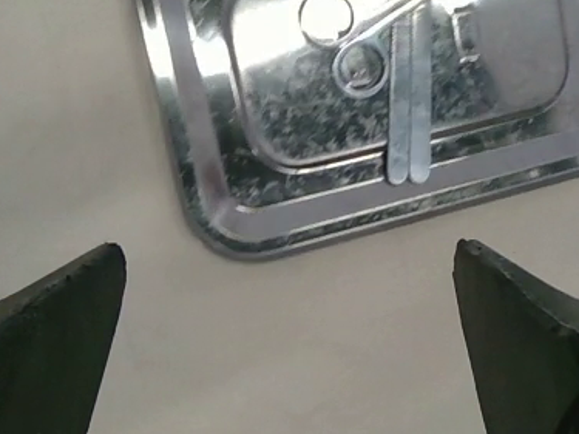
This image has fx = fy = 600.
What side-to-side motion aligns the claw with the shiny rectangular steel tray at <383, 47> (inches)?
1.5 in right

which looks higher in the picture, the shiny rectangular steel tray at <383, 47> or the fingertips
the shiny rectangular steel tray at <383, 47>

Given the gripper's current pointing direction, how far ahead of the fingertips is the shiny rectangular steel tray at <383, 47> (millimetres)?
145 mm

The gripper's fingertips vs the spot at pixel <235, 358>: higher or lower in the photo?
higher

